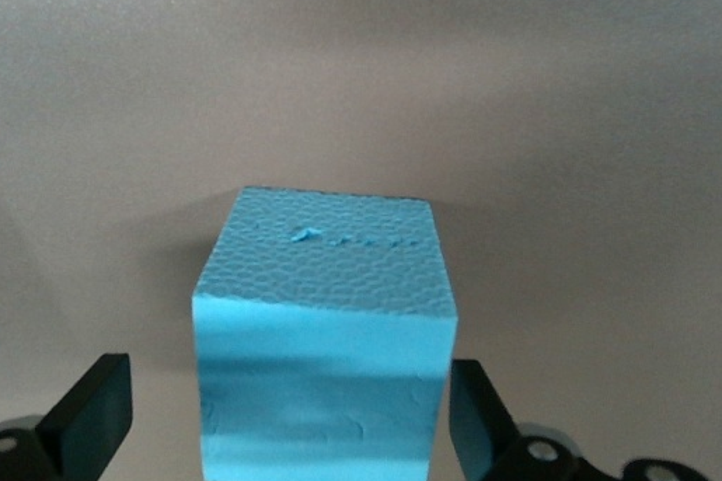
You point straight at the light blue block after moving 1.1 cm right and 3.6 cm up.
